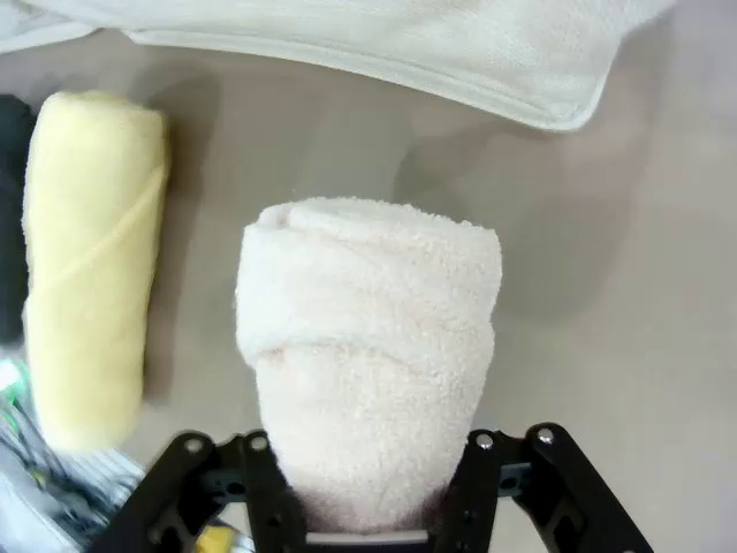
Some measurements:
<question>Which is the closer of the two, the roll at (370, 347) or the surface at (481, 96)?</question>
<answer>roll at (370, 347)</answer>
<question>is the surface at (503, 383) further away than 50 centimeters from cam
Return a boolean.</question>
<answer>false</answer>
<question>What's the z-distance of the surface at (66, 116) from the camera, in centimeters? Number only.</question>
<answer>15.0</answer>
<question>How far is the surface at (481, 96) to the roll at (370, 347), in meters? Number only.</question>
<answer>0.123</answer>
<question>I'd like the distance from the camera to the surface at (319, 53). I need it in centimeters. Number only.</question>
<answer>17.3</answer>
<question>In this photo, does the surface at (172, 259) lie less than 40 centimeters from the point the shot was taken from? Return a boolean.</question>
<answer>true</answer>
